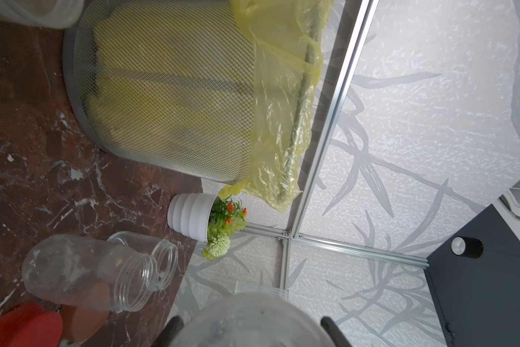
If the jar near (95, 274) were moved farther out on its current side of the gripper, which way would it go in the image, right or left?
Answer: left
If this photo were printed mirror-reversed across a two-page spread, which page would the jar near (95, 274) be on, left or right?
Answer: right
Before grasping, the arm should get the lid near (84, 320) into the image centre. Should the camera yaw left or right?
Answer: left
